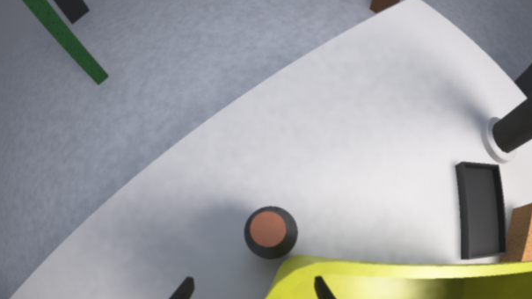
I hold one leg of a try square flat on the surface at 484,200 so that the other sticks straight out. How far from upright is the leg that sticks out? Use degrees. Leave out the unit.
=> 0
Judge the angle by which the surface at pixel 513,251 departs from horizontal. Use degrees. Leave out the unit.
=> 90
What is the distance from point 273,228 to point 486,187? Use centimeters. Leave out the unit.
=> 38.7
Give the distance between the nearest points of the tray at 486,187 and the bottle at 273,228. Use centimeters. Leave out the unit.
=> 26.5
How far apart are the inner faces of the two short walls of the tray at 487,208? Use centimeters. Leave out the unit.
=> 14.5
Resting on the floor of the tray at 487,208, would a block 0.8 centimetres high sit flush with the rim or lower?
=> Yes
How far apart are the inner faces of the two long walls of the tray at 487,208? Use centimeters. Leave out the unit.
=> 8.4
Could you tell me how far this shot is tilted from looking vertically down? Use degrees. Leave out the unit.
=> 23
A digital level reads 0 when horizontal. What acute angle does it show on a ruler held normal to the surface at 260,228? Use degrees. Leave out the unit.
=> 90
